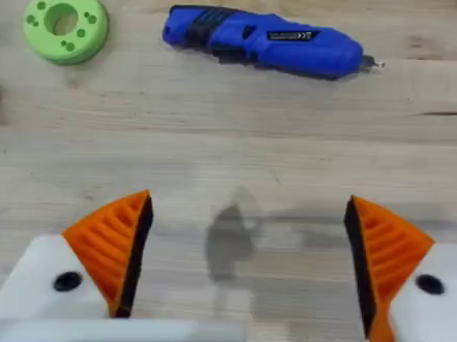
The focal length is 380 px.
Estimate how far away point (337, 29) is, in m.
0.412
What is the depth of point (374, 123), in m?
0.399
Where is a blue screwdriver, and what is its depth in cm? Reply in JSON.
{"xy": [259, 40], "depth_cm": 37.1}
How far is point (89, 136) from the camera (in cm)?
41.7
